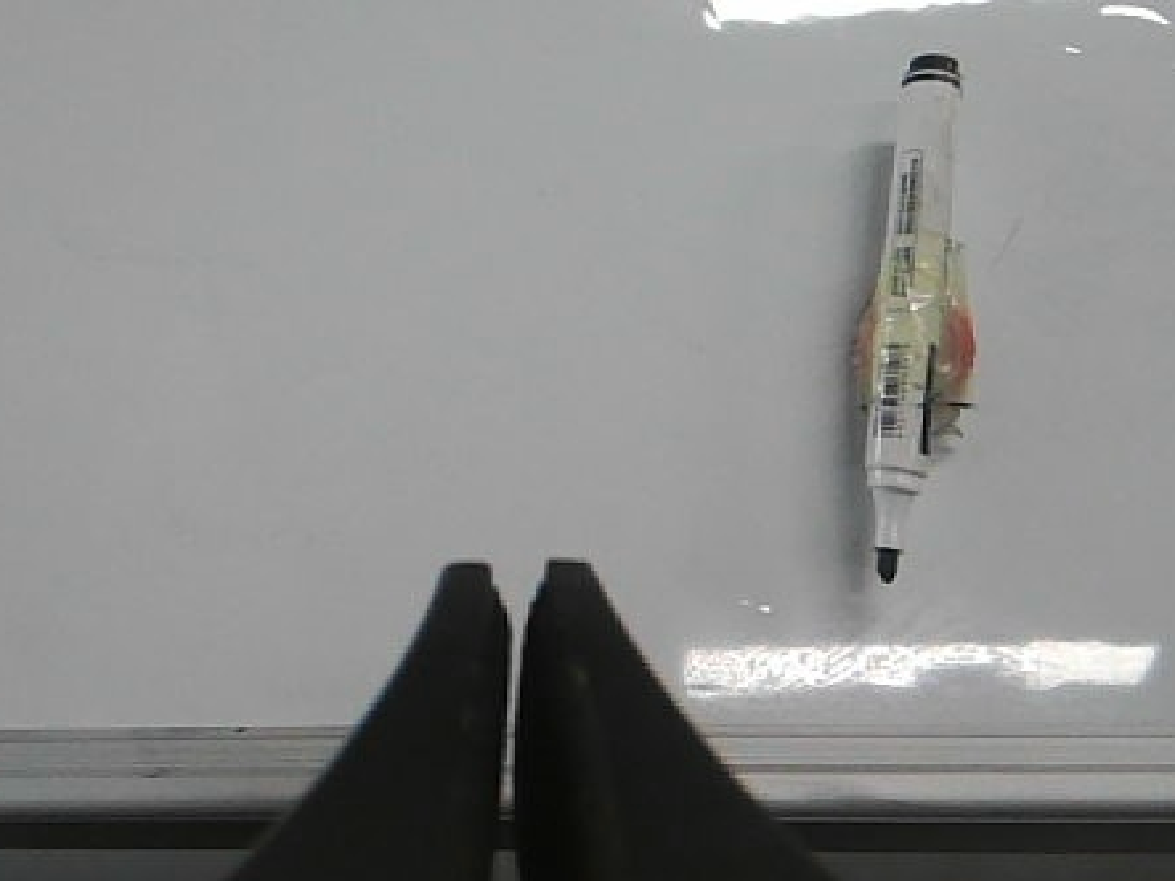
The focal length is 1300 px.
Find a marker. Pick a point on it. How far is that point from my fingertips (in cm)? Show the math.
Where the fingertips would meet: at (511, 655), depth ~ 11.6 cm
Marker: at (919, 325), depth ~ 32.4 cm
Forward = object depth - fingertip depth = 32.4 - 11.6 = 20.8 cm
Right of the fingertips ~ 10.0 cm
Down from the fingertips ~ -2.3 cm
Straight-line distance = sqrt(forward**2 + right**2 + down**2) = sqrt(20.8**2 + 10.0**2 + (-2.3)**2) = 23.2 cm
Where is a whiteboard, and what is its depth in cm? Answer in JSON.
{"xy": [240, 197], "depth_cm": 37.3}
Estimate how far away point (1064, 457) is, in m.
0.336
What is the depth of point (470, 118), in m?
0.378
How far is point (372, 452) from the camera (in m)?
0.345
